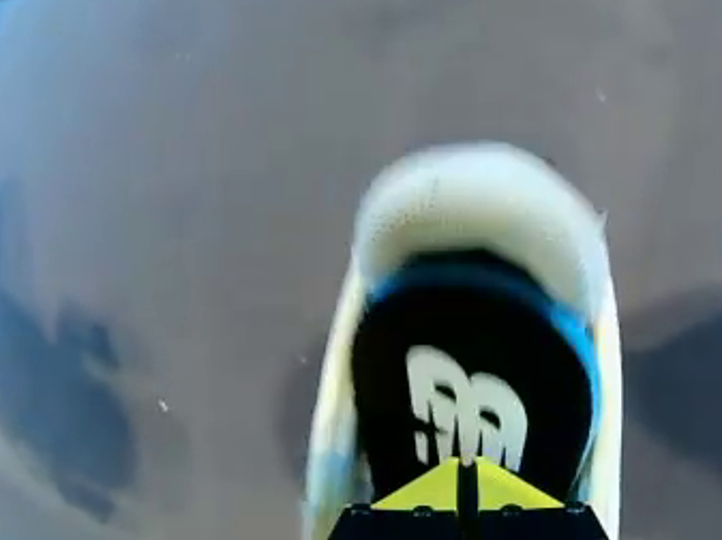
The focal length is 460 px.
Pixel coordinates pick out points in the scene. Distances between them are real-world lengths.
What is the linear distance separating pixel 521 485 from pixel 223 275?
166mm

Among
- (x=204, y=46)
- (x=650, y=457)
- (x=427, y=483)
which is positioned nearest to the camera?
(x=427, y=483)

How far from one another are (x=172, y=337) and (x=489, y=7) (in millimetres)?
225

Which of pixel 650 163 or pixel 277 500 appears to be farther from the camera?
pixel 277 500

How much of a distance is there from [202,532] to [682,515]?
244 millimetres

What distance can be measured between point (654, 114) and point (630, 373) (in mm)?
118

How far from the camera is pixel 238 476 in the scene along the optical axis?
0.665 feet

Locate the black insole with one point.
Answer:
(470, 373)

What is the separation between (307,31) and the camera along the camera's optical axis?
213 millimetres

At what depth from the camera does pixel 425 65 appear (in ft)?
0.638

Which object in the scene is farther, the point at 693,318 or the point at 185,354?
the point at 185,354

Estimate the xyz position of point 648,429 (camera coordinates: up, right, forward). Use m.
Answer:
(-0.069, 0.119, 0.155)

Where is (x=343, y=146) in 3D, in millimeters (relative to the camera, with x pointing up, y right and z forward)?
(55, -9, 201)

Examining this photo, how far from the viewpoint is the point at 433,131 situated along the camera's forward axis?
19.0 cm

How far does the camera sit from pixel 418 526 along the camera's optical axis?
0.254ft

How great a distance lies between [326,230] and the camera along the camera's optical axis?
199 mm

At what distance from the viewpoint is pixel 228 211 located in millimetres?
214

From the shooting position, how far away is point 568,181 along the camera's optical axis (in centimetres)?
17.3
